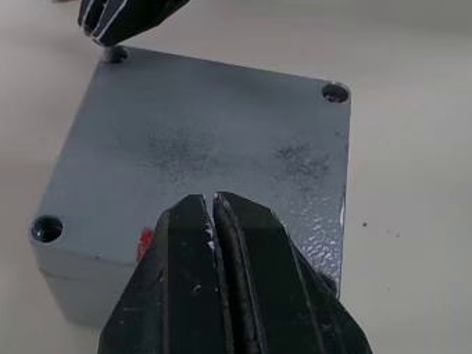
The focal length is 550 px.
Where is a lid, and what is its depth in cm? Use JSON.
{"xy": [213, 150], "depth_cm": 13.4}
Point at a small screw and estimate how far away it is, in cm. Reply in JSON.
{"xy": [117, 52], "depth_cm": 14.8}
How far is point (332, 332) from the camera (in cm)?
6.2
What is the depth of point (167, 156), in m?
0.133
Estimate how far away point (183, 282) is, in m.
0.068
